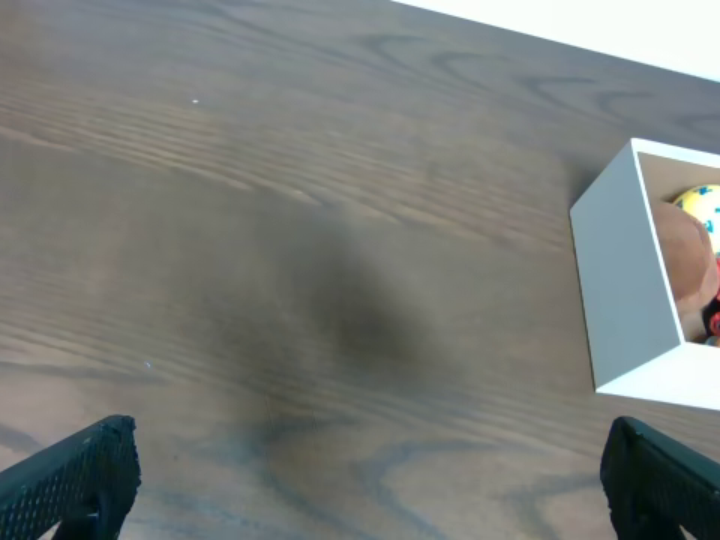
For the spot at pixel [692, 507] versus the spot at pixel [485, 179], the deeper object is the spot at pixel [485, 179].
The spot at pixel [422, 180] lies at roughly 0.47 metres from the camera.
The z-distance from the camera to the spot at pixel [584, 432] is 0.37 metres.
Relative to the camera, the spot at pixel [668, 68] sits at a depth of 0.64 metres.
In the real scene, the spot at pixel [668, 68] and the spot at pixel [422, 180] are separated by 0.43 metres, point to point.
